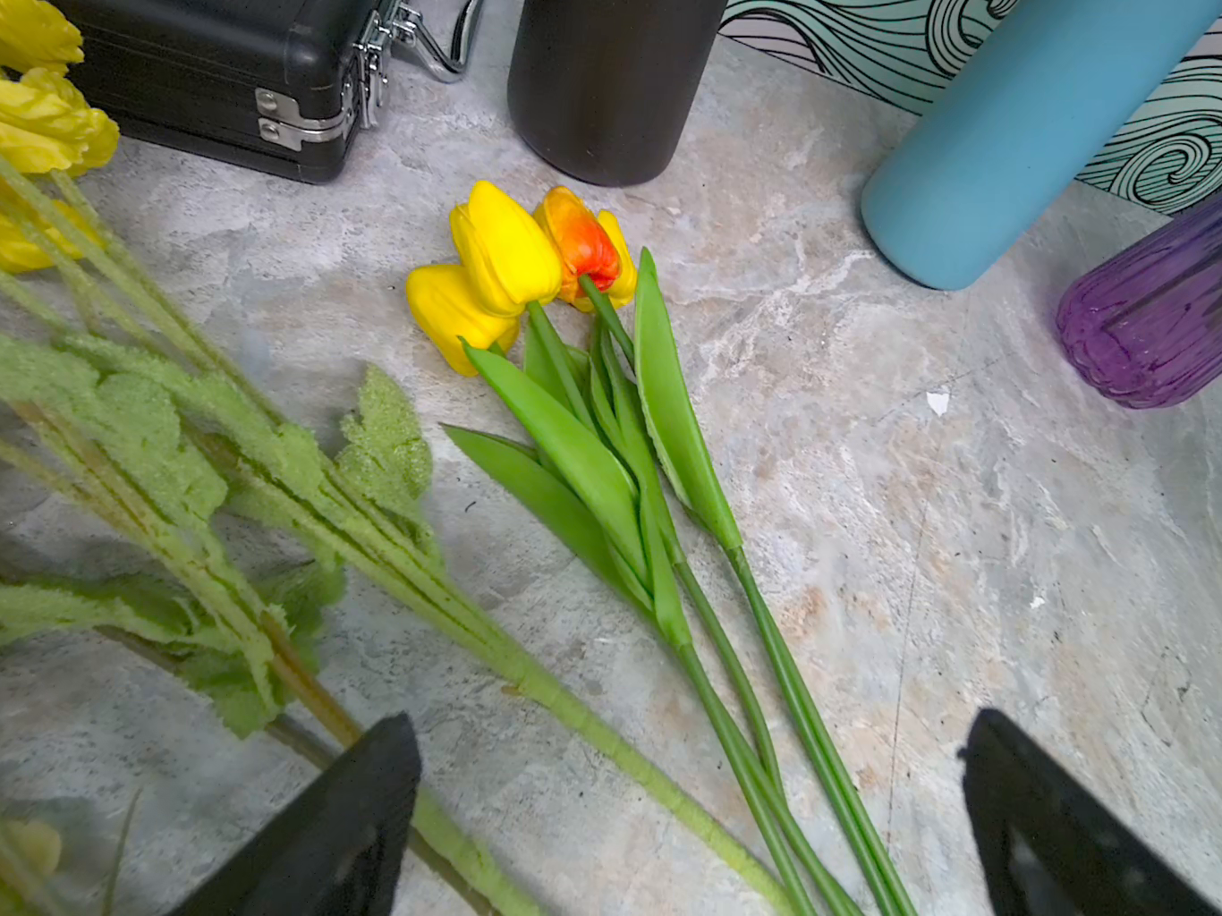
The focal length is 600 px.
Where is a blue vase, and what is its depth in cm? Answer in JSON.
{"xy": [1051, 85], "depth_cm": 31.7}
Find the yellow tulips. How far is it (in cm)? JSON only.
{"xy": [503, 252], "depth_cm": 21.8}
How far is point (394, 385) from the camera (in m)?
0.230
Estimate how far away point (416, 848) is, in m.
0.173
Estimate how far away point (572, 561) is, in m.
0.235
